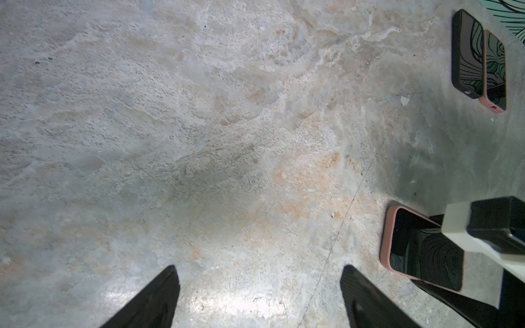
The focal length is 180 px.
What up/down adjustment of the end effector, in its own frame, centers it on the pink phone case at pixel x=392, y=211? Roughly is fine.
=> down 0.06 m
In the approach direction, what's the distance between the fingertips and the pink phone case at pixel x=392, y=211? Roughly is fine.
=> 0.12 m
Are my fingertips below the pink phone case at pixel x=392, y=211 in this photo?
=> yes
